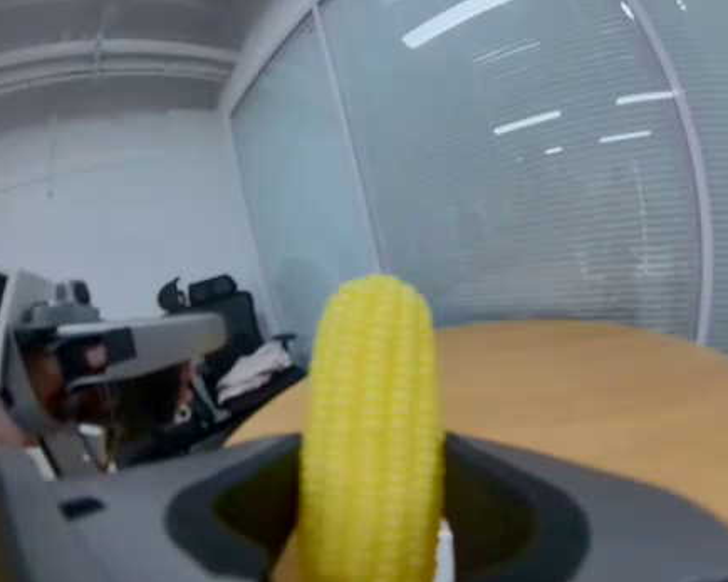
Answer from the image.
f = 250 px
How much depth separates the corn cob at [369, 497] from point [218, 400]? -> The range offset of point [218, 400] beyond the corn cob at [369, 497] is 119.0 cm.
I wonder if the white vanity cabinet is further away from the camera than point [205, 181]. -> I don't see a white vanity cabinet.
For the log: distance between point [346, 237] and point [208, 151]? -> The estimated distance from point [208, 151] to point [346, 237] is 152.3 cm.
